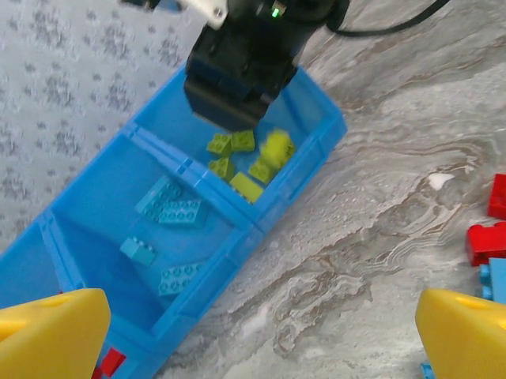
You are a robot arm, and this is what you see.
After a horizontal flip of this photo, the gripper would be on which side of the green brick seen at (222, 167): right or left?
Left
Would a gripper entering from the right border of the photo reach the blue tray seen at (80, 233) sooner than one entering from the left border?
No
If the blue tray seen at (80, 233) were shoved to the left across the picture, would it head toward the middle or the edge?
The edge
